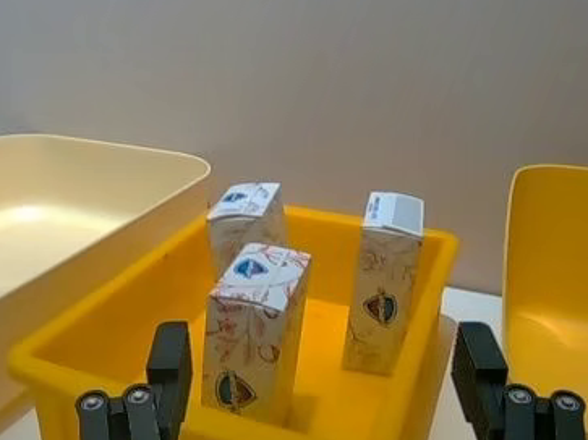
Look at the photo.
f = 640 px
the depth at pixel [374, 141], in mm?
About 509 mm.
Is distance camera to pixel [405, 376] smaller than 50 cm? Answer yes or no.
Yes.
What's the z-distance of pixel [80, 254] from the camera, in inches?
About 14.8 in.
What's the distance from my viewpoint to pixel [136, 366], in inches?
About 15.2 in.
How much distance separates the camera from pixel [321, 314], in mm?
About 468 mm.
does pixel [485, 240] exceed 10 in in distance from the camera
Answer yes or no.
Yes.
